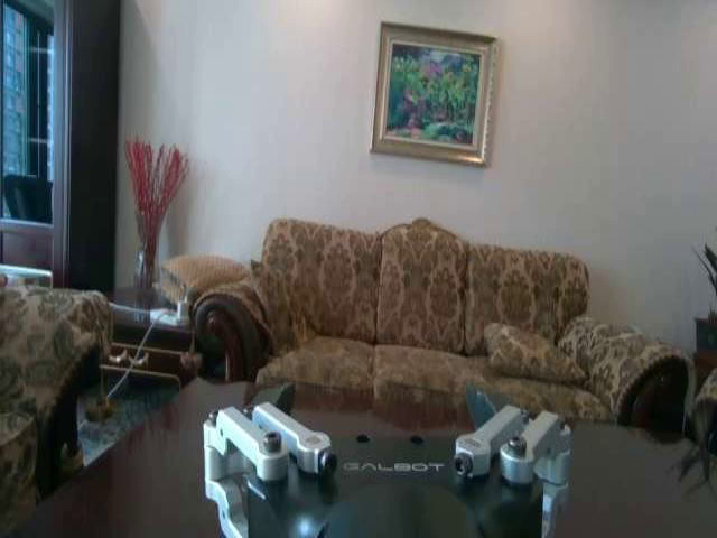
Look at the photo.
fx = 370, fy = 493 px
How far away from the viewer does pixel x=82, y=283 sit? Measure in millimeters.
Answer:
2307
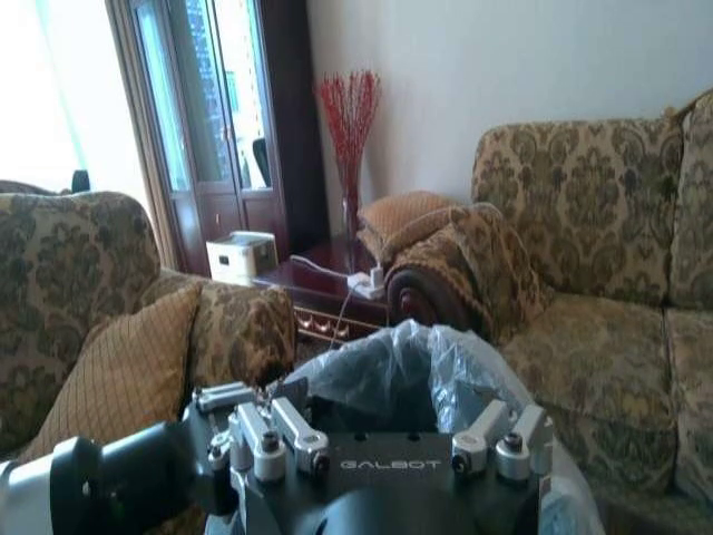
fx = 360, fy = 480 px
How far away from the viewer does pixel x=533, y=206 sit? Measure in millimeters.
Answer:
1512
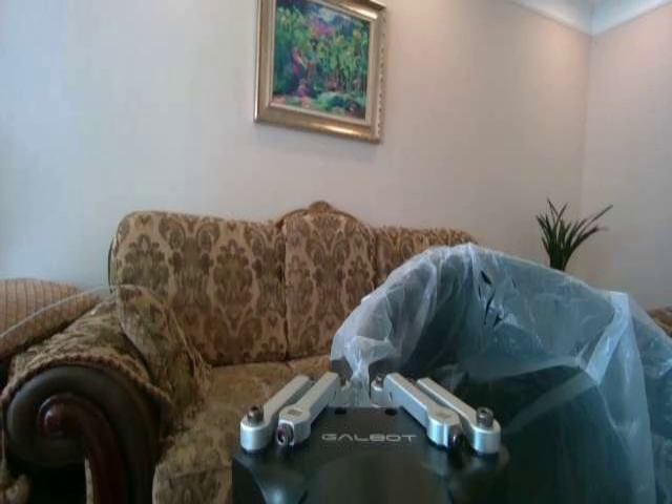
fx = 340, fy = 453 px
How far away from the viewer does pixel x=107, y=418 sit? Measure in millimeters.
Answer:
894
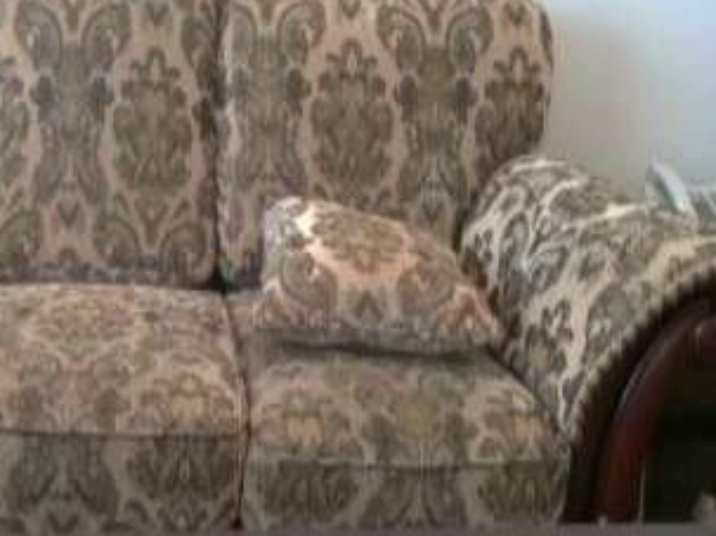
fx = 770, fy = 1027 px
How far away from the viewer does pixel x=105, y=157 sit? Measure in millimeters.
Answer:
1619
